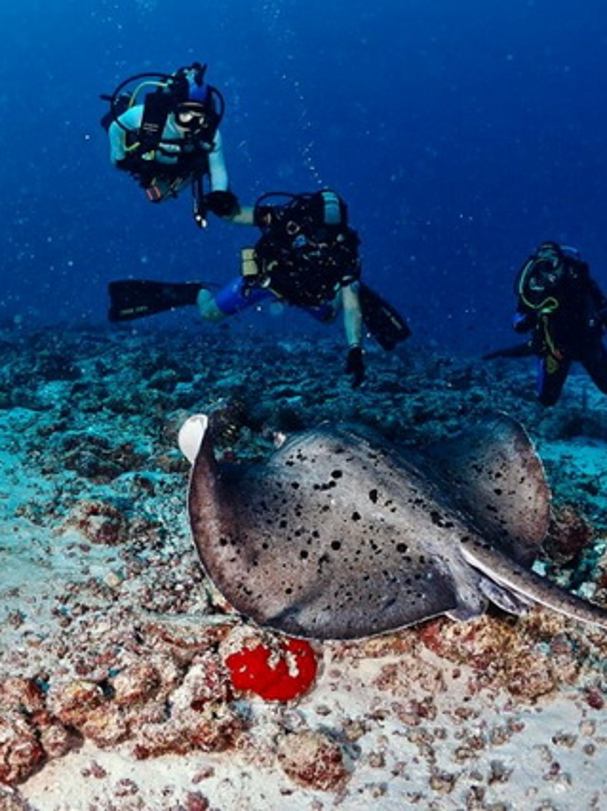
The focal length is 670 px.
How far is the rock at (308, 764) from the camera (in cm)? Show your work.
Endpoints: (276, 759), (345, 759)
True size ≈ 31.1 cm
Apparent size = 345 − 276 = 69 px
Depth = focal length × true size / apparent size = 670 × 31.1 / 69 = 302.0 cm
